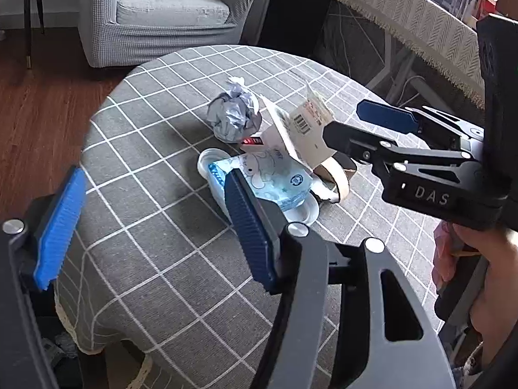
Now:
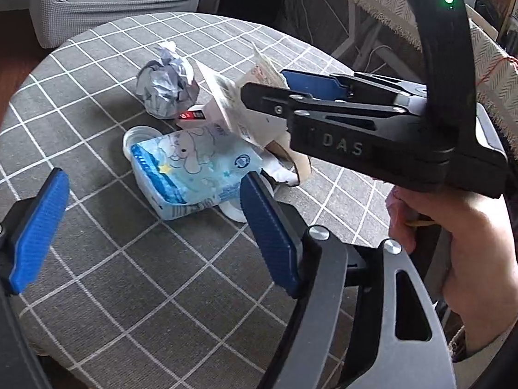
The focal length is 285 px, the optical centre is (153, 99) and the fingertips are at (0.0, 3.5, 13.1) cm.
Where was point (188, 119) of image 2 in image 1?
[249, 144]
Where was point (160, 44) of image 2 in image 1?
[229, 78]
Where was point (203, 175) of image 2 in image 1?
[266, 190]
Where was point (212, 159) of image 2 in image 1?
[273, 177]
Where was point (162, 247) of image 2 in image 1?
[231, 248]
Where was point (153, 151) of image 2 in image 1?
[227, 169]
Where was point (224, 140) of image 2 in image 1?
[282, 162]
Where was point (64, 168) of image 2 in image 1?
[148, 182]
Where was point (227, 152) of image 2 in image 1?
[284, 172]
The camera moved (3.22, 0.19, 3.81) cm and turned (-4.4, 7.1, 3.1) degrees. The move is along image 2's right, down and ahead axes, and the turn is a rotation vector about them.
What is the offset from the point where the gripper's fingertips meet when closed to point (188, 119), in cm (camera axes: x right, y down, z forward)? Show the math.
Same point in image 1: (249, 144)
Lens distortion: too large to triangulate
Depth: about 23.7 cm
Right of the camera = (x - centre x) * depth / focal length = (188 - 153) * 23.7 / 285 = 2.9 cm
Down from the camera = (y - centre y) * depth / focal length = (119 - 99) * 23.7 / 285 = 1.7 cm
From the fingertips = (right, down, depth) - fingertips = (2.9, 1.7, 23.7) - (0.0, 3.5, 13.1) = (2.9, -1.8, 10.6) cm
Between the fingers? no
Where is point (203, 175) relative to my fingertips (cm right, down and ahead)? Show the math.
Same point in image 1: (266, 190)
Lens distortion: too large to triangulate
Depth: about 16.8 cm
Right of the camera: about 3.1 cm
Down from the camera: about 4.6 cm
From the fingertips = (right, down, depth) - fingertips = (3.1, 4.6, 16.8) - (0.0, 3.5, 13.1) = (3.1, 1.1, 3.7) cm
Between the fingers? no
